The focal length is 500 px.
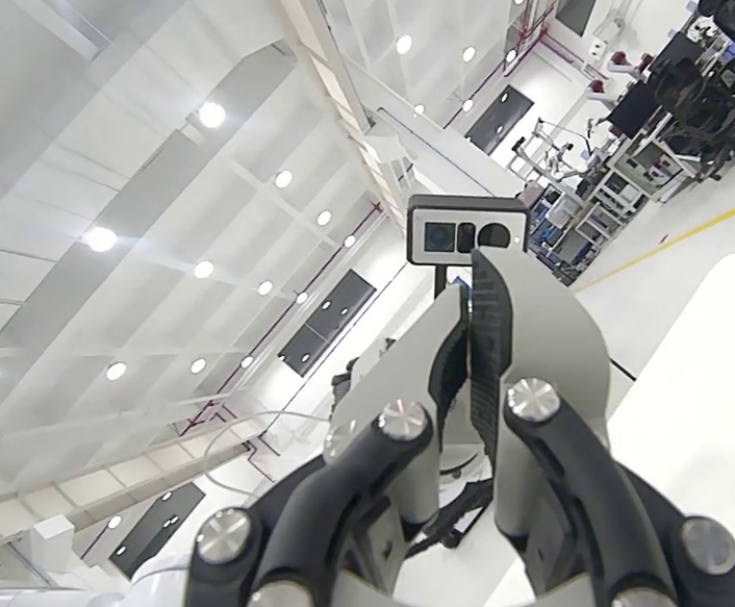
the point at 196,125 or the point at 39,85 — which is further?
the point at 196,125

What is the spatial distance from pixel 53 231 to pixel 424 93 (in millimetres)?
4530

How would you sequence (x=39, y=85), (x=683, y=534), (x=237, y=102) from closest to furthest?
(x=683, y=534)
(x=39, y=85)
(x=237, y=102)

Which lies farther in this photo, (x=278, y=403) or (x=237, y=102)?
(x=278, y=403)

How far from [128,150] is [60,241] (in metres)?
0.867

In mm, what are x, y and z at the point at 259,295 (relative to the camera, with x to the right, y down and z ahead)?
(-1421, -125, 6909)

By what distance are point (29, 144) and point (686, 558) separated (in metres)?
4.151

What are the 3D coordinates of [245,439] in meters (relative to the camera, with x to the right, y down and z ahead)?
(-1.533, 1.714, 6.612)

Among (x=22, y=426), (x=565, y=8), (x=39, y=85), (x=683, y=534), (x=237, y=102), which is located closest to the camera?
(x=683, y=534)

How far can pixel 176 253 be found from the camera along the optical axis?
5186 millimetres

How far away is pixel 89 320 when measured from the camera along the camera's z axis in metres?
4.885

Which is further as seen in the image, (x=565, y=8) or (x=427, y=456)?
(x=565, y=8)

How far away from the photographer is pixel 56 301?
175.36 inches

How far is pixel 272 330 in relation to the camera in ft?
22.805

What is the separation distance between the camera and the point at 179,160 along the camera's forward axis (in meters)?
4.353

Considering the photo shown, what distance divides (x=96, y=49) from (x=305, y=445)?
4656 mm

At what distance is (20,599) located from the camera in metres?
0.415

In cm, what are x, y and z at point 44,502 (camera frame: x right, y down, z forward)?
(-331.6, 204.0, 549.2)

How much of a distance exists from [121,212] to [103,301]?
1.009 meters

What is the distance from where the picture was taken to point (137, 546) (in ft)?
20.956

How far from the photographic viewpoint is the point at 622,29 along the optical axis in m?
5.818

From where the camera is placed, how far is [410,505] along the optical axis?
8.7 centimetres

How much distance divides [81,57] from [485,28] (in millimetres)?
4995
